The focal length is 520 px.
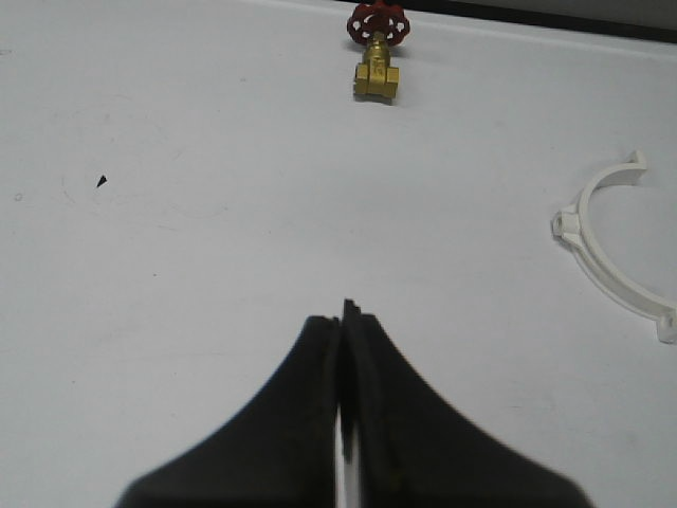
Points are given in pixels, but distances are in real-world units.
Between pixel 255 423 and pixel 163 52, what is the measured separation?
417mm

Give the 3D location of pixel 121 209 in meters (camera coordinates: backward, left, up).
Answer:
(-0.349, 0.146, 0.014)

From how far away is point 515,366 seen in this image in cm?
32.4

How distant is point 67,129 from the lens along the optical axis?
14.87 inches

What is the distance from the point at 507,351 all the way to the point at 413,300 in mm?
66

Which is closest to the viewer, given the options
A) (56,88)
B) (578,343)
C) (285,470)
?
(285,470)

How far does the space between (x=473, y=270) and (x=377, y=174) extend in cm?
10.1

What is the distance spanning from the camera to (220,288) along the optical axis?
328 millimetres

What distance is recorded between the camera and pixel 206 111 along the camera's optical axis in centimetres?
40.2

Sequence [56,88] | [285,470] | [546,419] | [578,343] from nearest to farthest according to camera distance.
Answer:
1. [285,470]
2. [546,419]
3. [578,343]
4. [56,88]

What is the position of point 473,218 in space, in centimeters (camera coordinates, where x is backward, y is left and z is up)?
(-37.9, -9.8, 0.9)

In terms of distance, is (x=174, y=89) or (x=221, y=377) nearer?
(x=221, y=377)

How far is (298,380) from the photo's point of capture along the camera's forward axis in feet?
0.298

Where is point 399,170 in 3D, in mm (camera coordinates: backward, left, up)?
(-395, -46, 45)

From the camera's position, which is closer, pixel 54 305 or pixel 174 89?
pixel 54 305

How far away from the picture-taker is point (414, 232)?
36.7 cm

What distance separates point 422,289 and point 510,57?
0.258 metres

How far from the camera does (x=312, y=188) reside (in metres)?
0.376

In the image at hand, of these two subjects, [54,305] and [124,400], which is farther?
[54,305]

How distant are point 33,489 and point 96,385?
0.183 feet

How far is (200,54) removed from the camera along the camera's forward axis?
1.421 ft

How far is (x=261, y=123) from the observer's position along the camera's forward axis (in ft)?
1.322

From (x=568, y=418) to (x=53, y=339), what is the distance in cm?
30.5
